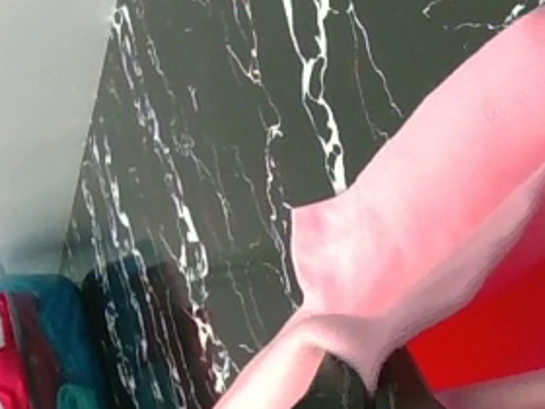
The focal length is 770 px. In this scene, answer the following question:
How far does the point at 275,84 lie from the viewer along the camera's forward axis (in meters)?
0.345

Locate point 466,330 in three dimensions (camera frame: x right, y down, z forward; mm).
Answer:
(42, 27, 159)

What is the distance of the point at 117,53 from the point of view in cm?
57.6

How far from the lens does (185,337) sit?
0.532 meters

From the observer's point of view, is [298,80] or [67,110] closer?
[298,80]

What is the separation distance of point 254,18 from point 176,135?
14.2cm

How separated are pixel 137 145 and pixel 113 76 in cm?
6.6

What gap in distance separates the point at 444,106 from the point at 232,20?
0.203 m

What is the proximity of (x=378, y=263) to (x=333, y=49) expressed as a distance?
10.5cm

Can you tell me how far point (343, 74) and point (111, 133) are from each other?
36.8 cm

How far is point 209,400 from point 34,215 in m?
0.387

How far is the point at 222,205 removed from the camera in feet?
1.399

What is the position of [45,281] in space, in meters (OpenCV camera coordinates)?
(-0.235, 0.082, 0.835)

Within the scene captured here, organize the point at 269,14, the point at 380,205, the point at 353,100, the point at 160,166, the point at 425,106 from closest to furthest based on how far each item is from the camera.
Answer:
the point at 425,106
the point at 380,205
the point at 353,100
the point at 269,14
the point at 160,166

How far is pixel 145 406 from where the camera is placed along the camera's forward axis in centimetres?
67.6

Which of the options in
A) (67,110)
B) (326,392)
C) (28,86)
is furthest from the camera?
(67,110)

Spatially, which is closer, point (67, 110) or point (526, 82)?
point (526, 82)

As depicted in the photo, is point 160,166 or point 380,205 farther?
point 160,166

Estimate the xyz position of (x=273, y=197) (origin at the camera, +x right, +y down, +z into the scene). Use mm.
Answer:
(1, -3, 365)

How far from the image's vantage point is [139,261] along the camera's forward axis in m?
0.612

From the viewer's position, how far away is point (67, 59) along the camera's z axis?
601 millimetres

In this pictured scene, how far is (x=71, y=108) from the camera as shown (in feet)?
2.157

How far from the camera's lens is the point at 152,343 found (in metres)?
0.613
